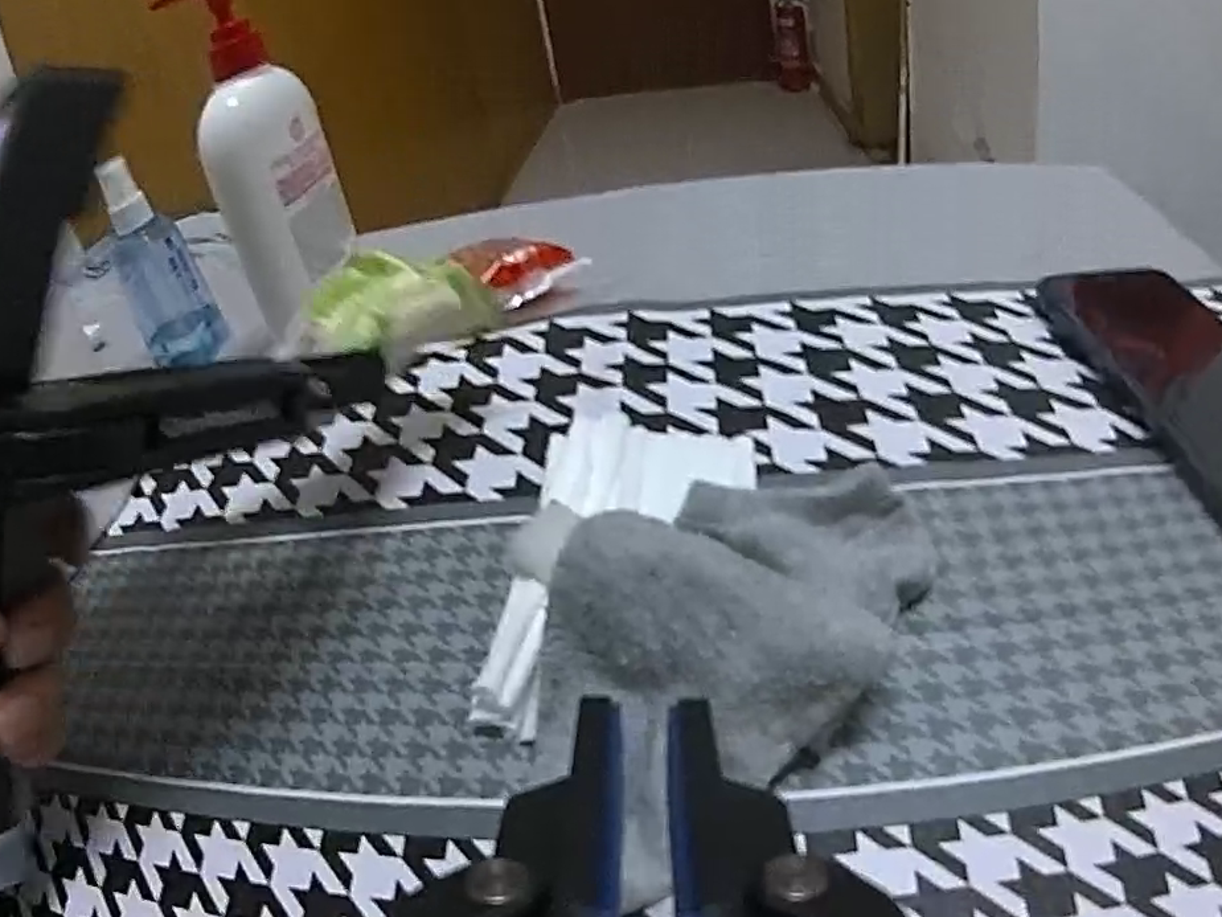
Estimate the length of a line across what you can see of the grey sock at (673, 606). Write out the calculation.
True span ≈ 7.7 cm
Opposite edges: (588, 517), (809, 750)
Span in the image = √((809 - 588)² + (750 - 517)²) = 321 px
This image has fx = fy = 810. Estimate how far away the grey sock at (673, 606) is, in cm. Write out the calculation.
Depth = focal length · true span / span in the image = 810 · 7.7 / 321 = 19.4 cm
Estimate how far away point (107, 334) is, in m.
0.488
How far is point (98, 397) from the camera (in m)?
0.146
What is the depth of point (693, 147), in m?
2.778
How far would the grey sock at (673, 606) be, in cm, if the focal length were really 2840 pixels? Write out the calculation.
Depth = focal length · true span / span in the image = 2840 · 7.7 / 321 = 68.1 cm
